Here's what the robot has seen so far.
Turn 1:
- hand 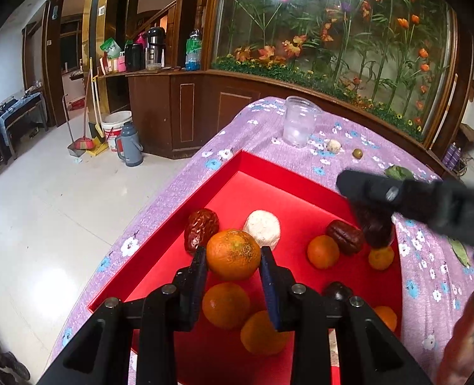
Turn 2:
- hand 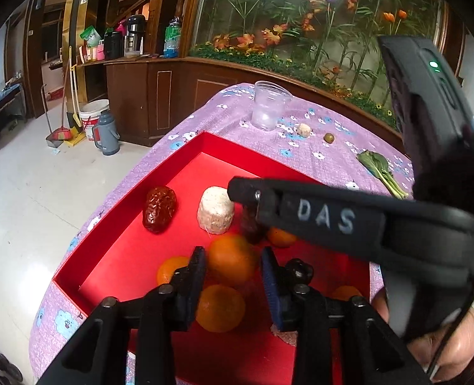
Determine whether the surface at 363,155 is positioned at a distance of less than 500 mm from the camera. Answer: Yes
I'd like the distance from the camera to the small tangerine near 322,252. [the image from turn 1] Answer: Around 162 mm.
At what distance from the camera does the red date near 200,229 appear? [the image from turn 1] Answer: Close to 155 mm.
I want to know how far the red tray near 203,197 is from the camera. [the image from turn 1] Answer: 192 mm, roughly.
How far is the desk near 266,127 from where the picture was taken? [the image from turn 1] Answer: Roughly 397 mm from the viewpoint.
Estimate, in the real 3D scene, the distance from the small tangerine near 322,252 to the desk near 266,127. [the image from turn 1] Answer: About 305 mm apart.
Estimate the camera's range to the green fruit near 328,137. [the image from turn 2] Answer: That's 408 mm.
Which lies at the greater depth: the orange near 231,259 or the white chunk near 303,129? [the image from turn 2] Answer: It's the white chunk.
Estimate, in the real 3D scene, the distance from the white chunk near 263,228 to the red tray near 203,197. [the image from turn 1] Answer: I get 69 mm.
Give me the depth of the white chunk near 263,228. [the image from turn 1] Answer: Somewhere near 160 mm.
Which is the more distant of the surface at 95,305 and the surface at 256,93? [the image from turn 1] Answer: That's the surface at 256,93.
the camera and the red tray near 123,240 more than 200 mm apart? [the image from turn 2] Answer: No
